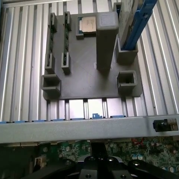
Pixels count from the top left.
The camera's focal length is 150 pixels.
Along the camera's viewing axis, the spot at pixel <85, 35> is 35cm out.
The camera's distance to the grey parts holder @ <90, 80> is greater than its distance to the spot at pixel <102, 51> by 6cm.
The segment joining the grey parts holder @ <90, 80> and the spot at pixel <157, 70> has a length of 15cm.
The spot at pixel <157, 70> appears at a camera distance of 32cm.
From the viewpoint of this photo, the spot at pixel <71, 31> is 36cm away.
